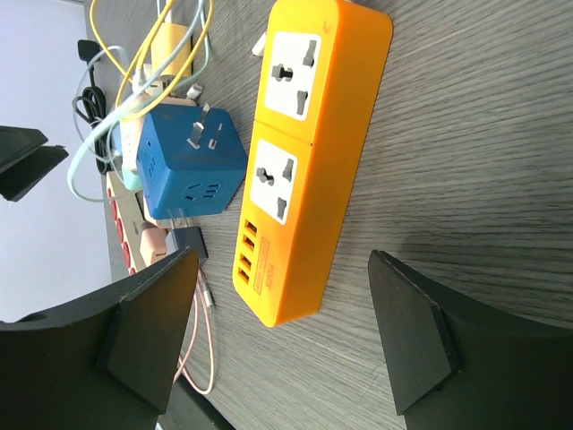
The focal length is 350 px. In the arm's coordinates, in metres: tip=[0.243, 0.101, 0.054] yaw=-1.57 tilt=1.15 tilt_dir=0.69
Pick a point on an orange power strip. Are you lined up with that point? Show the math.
Orange power strip: at (327, 48)
Going straight down, the gripper lands at: (352, 246)
Offset right in the picture ≈ 0.016 m, ignoring height (the point only appears left of the landing spot because of the viewpoint)
Offset up in the picture ≈ 0.083 m
Picture right, in the arm's axes = (cos(yaw), sin(yaw)) = (cos(-1.57), sin(-1.57)) = (0.001, -1.000)
Picture up, in the arm's axes = (-sin(yaw), cos(yaw)) = (1.000, 0.001)
Move = offset right × picture right + offset up × picture up = 0.016 × (0.001, -1.000) + 0.083 × (1.000, 0.001) = (0.083, -0.016) m
New position = tip + move = (0.243, 0.101) + (0.083, -0.016) = (0.326, 0.085) m
Distance to move = √(0.083² + (-0.016)²) = 0.085 m
Lined up (within 0.02 m)? 0.085 ≥ 0.02, so no
